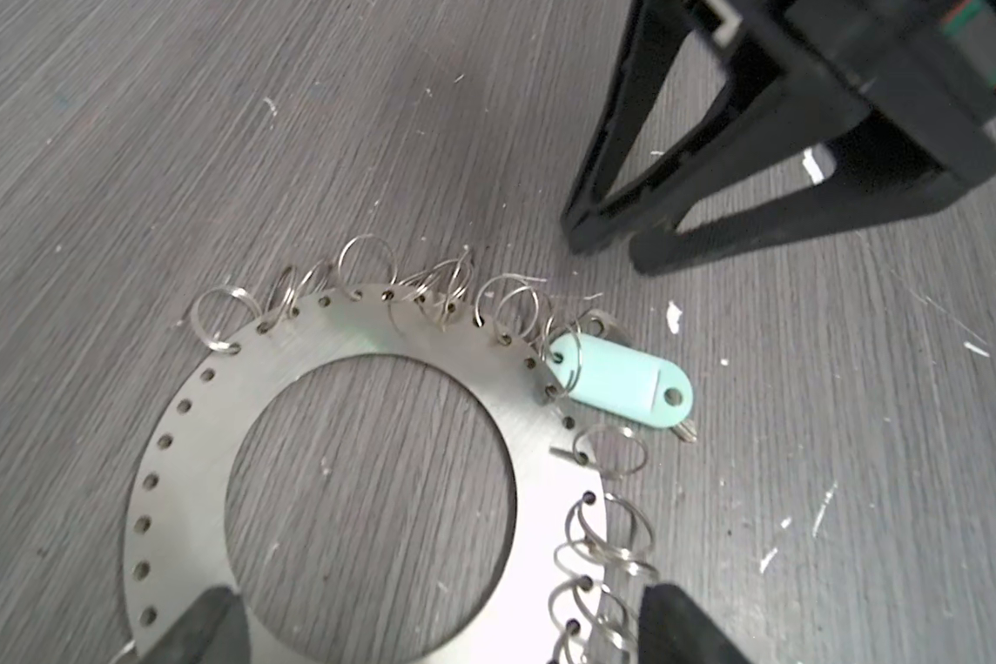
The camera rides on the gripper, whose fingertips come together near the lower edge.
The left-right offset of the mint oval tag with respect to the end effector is 6.3 centimetres right.
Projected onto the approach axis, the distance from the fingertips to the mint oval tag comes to 9.7 centimetres.
